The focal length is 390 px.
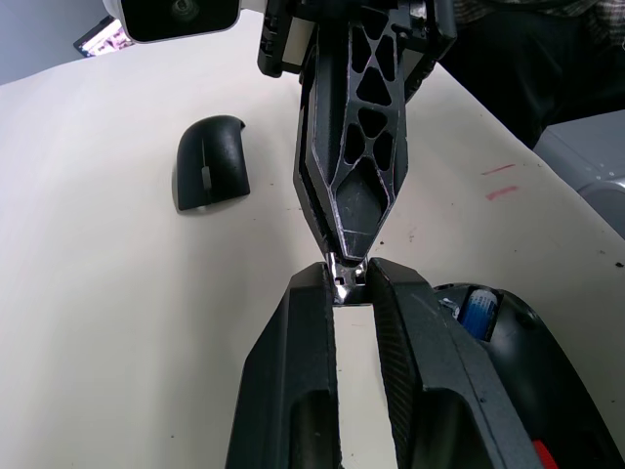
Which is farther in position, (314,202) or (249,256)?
(249,256)

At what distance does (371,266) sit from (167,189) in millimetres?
271

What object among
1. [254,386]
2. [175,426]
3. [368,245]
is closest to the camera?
[254,386]

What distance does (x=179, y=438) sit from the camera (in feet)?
0.612

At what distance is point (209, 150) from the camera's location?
1.023ft

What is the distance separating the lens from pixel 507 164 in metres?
0.253

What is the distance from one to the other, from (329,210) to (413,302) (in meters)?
0.040

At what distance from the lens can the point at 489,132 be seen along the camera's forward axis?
27.6 cm

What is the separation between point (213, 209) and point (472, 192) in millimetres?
184

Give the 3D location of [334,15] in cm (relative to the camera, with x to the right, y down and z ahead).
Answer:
(0.7, -6.9, 12.1)

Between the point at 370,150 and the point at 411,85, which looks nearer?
the point at 370,150

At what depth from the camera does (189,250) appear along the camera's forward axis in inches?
10.63

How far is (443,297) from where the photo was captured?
0.583 ft

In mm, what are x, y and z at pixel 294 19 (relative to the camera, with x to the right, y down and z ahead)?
(-6, -71, 126)

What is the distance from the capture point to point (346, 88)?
0.367 ft

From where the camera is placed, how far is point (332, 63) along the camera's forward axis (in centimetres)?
12.0

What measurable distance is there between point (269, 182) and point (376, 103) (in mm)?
187

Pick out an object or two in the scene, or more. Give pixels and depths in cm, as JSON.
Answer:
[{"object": "tiny receiver", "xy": [341, 281], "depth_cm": 9.7}]
